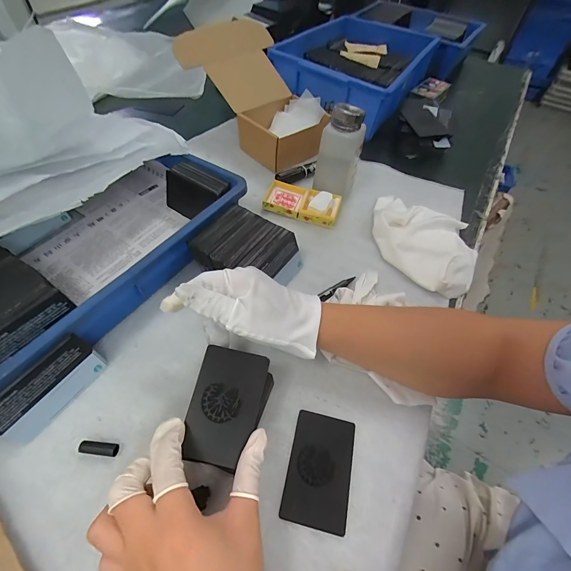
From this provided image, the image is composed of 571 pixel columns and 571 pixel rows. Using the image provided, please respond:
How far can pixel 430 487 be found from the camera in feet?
1.35

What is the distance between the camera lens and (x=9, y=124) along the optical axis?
29.5 cm

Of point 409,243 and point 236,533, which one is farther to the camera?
point 409,243

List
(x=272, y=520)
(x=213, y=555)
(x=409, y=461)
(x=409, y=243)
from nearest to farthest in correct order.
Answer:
(x=213, y=555) < (x=272, y=520) < (x=409, y=461) < (x=409, y=243)

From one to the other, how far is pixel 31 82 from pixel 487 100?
883mm

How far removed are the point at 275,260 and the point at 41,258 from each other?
0.29m

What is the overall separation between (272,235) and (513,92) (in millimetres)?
816

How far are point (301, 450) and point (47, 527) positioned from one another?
0.662ft

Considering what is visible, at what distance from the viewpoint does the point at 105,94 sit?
60.8 cm

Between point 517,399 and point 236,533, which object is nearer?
point 236,533

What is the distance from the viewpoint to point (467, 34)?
0.70 m

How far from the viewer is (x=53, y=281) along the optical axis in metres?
0.36

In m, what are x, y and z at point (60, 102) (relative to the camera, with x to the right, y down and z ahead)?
(-0.247, -0.201, 0.338)

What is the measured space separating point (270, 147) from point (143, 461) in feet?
1.43

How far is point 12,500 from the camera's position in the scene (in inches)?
9.44

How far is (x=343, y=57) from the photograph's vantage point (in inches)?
26.84

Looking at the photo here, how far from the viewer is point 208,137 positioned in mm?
541

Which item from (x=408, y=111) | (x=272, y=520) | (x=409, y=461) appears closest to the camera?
(x=272, y=520)

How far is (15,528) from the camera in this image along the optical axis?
0.23 metres

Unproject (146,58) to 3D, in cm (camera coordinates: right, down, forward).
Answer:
(-31.7, -51.5, 70.0)

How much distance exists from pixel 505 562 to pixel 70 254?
0.51 meters

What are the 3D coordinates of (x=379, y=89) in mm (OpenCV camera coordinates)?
(150, -312, 491)

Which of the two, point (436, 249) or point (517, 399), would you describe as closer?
point (517, 399)
